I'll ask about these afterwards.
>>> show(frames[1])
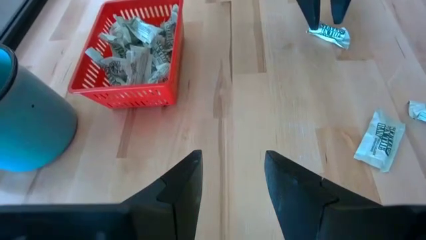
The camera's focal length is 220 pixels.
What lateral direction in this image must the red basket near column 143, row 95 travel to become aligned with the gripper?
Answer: right
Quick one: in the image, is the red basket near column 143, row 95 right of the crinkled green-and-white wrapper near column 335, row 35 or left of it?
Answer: left
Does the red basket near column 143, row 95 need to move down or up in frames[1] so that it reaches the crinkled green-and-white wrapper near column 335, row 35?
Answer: up
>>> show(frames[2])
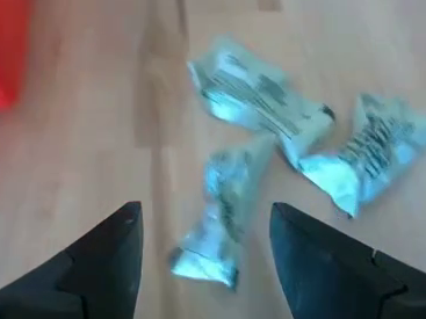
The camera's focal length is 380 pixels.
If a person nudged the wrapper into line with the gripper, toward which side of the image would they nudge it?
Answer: left
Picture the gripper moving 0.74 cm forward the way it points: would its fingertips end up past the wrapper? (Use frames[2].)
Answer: no
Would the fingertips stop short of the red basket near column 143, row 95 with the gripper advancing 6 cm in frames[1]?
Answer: yes
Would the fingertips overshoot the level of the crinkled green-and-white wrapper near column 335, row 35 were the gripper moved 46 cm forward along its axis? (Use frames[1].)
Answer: yes
